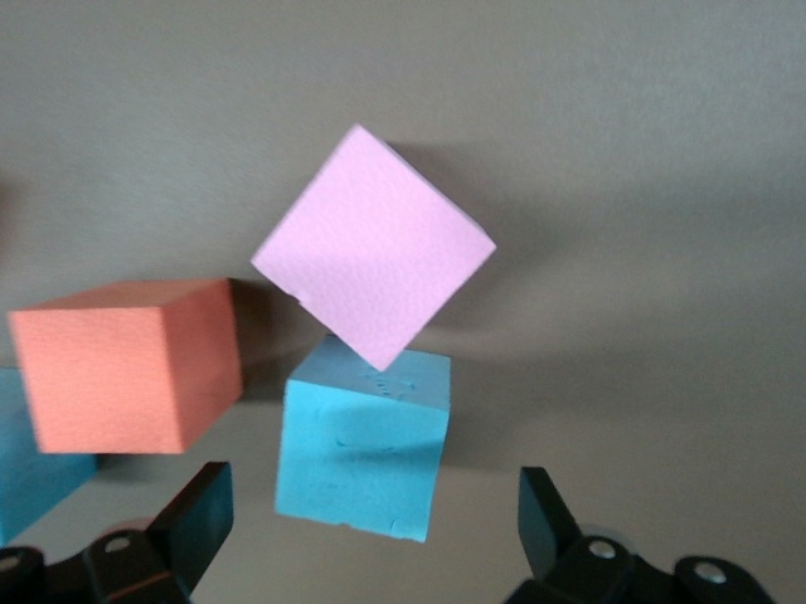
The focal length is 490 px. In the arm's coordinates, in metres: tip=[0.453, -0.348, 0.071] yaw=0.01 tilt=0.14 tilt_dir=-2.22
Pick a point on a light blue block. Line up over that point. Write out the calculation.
Light blue block: at (365, 430)
Spot straight below the gripper: (384, 460)
Gap right in the image ≈ -0.007 m
Gap up in the image ≈ 0.012 m
Image right, in the arm's axes = (cos(yaw), sin(yaw)) = (cos(0.01), sin(0.01)) = (1.000, 0.010)
Image up, in the arm's axes = (-sin(yaw), cos(yaw)) = (-0.010, 1.000)
Move = gap right · image right + gap up · image up = -0.007 · (1.000, 0.010) + 0.012 · (-0.010, 1.000) = (-0.007, 0.012) m
New position = tip + move = (0.453, -0.348) + (-0.007, 0.012) = (0.446, -0.336) m
Distance to move = √((-0.007)² + 0.012²) = 0.014 m
Lined up before moving (within 0.02 m)? 0.014 < 0.02, so yes
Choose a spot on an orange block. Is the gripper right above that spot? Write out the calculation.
Orange block: at (130, 365)
Spot straight below the gripper: (384, 460)
Gap right in the image ≈ -0.095 m
Gap up in the image ≈ 0.038 m
Image right, in the arm's axes = (cos(yaw), sin(yaw)) = (cos(0.01), sin(0.01)) = (1.000, 0.010)
Image up, in the arm's axes = (-sin(yaw), cos(yaw)) = (-0.010, 1.000)
Move = gap right · image right + gap up · image up = -0.095 · (1.000, 0.010) + 0.038 · (-0.010, 1.000) = (-0.095, 0.037) m
New position = tip + move = (0.453, -0.348) + (-0.095, 0.037) = (0.358, -0.311) m
Distance to move = √((-0.095)² + 0.037²) = 0.102 m
Lined up (within 0.02 m)? 0.102 ≥ 0.02, so no
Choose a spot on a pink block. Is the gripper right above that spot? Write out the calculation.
Pink block: at (373, 248)
Spot straight below the gripper: (384, 460)
Gap right in the image ≈ 0.000 m
Gap up in the image ≈ 0.080 m
Image right, in the arm's axes = (cos(yaw), sin(yaw)) = (cos(0.01), sin(0.01)) = (1.000, 0.010)
Image up, in the arm's axes = (-sin(yaw), cos(yaw)) = (-0.010, 1.000)
Move = gap right · image right + gap up · image up = 0.000 · (1.000, 0.010) + 0.080 · (-0.010, 1.000) = (-0.001, 0.080) m
New position = tip + move = (0.453, -0.348) + (-0.001, 0.080) = (0.452, -0.268) m
Distance to move = √((-0.001)² + 0.080²) = 0.080 m
Lined up (within 0.02 m)? 0.080 ≥ 0.02, so no
